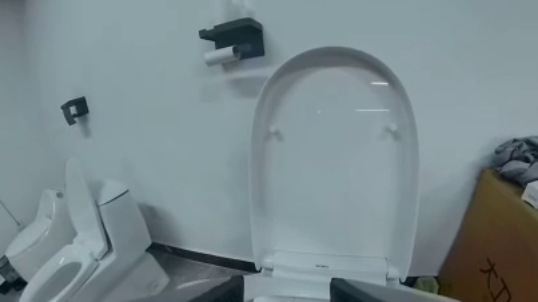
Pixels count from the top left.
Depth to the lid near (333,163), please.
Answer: 45.6 cm
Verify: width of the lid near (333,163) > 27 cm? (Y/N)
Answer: Y
